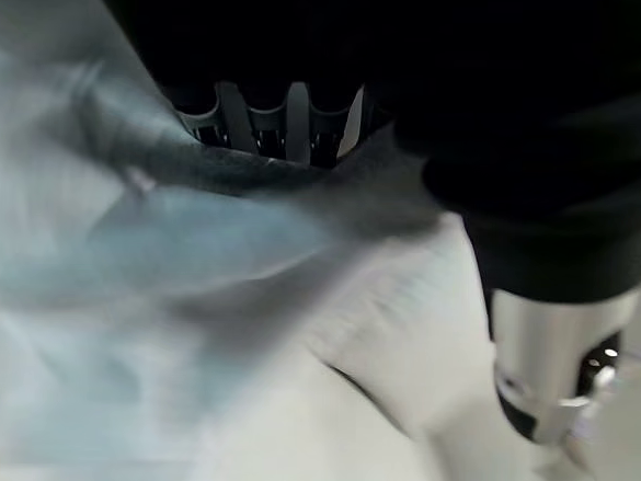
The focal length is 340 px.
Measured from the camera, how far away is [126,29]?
7.5 cm

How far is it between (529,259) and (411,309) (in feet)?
0.37

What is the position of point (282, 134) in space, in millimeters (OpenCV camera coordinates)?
(-14, -38, 124)

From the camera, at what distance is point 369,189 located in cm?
11.0

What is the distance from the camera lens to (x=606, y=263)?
0.06 metres

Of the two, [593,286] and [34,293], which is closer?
[593,286]

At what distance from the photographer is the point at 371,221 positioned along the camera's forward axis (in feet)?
0.39

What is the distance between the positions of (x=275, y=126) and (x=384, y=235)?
0.05 meters

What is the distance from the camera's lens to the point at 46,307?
0.419 feet

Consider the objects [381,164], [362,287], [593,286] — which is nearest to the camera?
[593,286]

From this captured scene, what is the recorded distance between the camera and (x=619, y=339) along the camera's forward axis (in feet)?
0.24

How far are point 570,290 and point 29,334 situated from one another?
17.1 cm

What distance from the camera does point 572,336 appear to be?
0.218 ft

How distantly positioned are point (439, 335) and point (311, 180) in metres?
0.11

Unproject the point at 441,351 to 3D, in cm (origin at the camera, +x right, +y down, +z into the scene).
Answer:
(6.4, 5.9, 18.2)

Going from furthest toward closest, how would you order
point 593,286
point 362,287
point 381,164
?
point 362,287, point 381,164, point 593,286

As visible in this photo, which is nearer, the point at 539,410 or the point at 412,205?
the point at 539,410

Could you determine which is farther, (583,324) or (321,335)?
(321,335)

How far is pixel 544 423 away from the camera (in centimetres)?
7.7

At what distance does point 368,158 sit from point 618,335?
7.2 centimetres

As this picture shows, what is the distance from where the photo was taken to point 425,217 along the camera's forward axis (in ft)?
0.38

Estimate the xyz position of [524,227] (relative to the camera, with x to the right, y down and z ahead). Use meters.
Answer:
(0.035, -0.002, 0.060)

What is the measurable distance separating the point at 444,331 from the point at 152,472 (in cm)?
14.7
